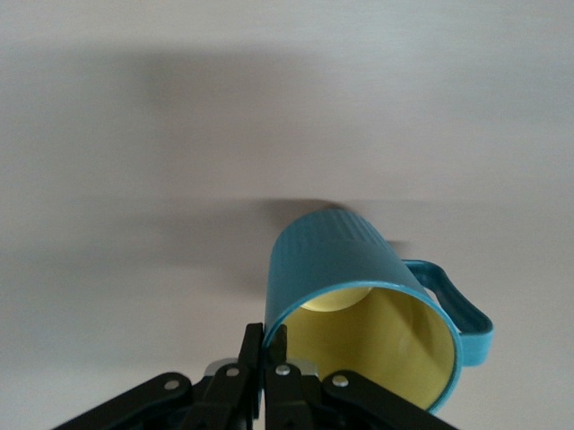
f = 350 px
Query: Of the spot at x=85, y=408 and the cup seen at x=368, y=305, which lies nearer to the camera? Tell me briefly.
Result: The cup seen at x=368, y=305, I think.
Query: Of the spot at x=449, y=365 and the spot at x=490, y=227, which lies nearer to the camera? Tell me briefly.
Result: The spot at x=449, y=365, I think.
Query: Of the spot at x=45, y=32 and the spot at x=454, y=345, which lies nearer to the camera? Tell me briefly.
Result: The spot at x=454, y=345, I think.
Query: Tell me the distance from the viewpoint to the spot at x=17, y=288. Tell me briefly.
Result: Somewhere near 251 mm.
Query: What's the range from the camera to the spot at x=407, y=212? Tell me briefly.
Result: Looks like 231 mm.
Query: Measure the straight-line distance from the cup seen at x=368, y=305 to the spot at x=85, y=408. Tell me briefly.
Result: I'd say 270 mm.
